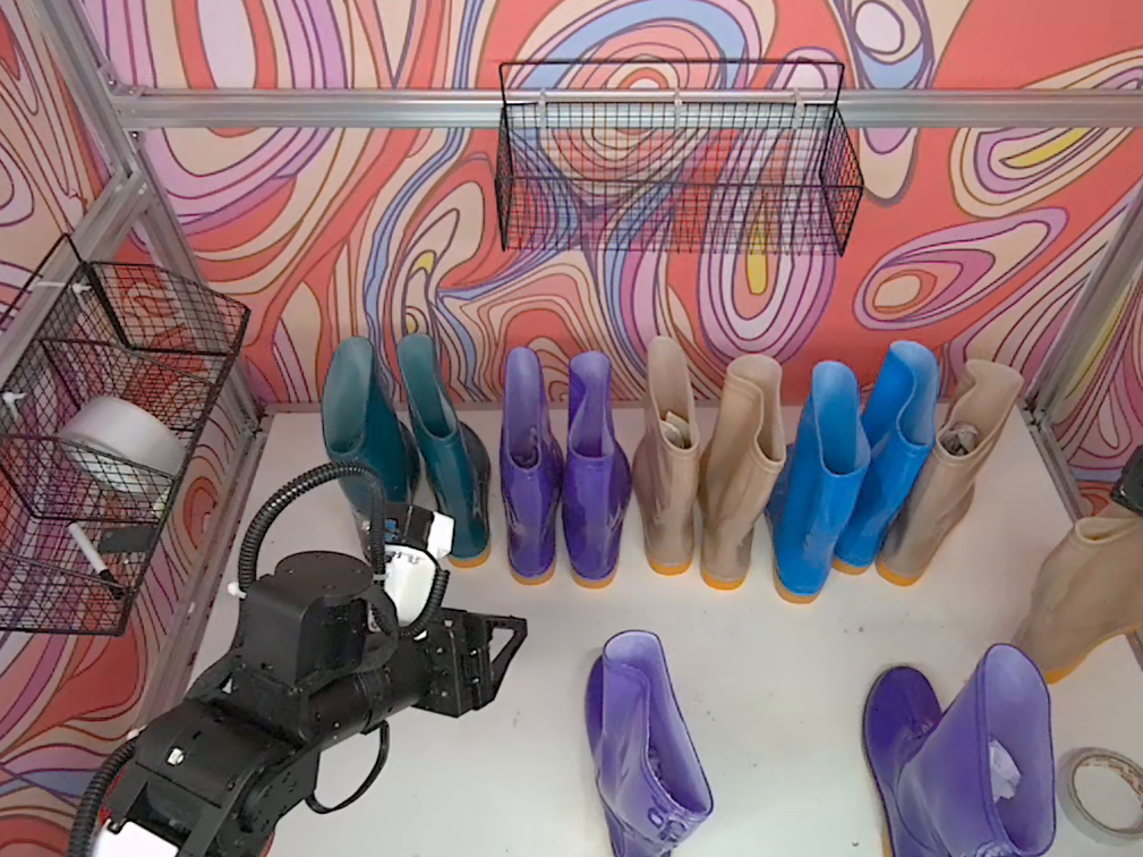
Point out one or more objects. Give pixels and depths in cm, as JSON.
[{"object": "purple boot", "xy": [659, 787], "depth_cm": 60.6}, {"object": "white tape roll in basket", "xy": [112, 425], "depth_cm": 75.6}]
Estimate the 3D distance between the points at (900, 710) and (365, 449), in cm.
62.1
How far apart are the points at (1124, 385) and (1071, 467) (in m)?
0.169
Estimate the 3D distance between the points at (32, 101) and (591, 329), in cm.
66.4
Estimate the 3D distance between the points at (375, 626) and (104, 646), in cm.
50.1
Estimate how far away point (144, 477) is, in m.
0.723
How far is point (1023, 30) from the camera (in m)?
0.848
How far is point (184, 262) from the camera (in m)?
1.037
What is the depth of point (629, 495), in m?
1.114
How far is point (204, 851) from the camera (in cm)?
41.8
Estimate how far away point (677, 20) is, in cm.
88.1
